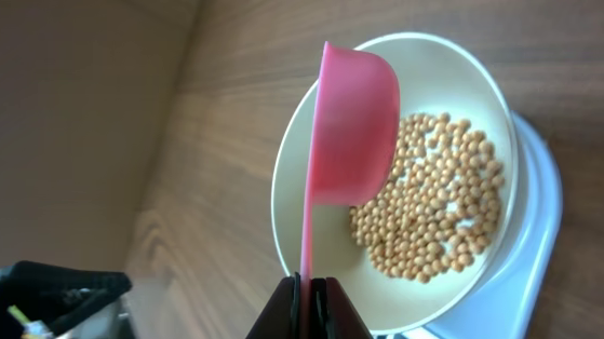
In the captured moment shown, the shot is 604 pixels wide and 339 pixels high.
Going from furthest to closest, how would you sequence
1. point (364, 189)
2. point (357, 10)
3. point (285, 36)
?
1. point (285, 36)
2. point (357, 10)
3. point (364, 189)

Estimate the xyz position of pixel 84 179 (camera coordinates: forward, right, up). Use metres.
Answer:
(0.823, -0.505, -0.024)

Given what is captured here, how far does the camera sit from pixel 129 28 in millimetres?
801

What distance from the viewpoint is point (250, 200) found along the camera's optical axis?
0.483 m

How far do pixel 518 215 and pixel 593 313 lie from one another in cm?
8.1

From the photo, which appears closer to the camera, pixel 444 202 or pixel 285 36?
pixel 444 202

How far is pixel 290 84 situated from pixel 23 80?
2.037 feet

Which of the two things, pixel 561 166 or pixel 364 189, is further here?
pixel 561 166

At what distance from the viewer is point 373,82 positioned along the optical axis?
0.123 meters

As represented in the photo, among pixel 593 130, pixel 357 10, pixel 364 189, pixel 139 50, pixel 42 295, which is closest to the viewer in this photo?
pixel 364 189

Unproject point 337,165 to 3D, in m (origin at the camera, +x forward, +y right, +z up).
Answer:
(0.122, 0.012, 0.001)

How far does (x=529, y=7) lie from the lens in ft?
0.792

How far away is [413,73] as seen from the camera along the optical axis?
0.217m

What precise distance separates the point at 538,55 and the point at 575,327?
0.170 metres

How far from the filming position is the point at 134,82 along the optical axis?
834 mm

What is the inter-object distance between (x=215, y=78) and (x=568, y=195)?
1.994 ft

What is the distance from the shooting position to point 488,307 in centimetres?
20.3

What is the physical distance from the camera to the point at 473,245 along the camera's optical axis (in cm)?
19.9

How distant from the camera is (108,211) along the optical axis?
0.864 metres

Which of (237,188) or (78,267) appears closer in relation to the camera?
(237,188)

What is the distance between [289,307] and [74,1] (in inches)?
35.53

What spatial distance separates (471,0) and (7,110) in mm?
864

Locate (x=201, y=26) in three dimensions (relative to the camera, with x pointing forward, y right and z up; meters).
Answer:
(0.815, -0.234, 0.334)
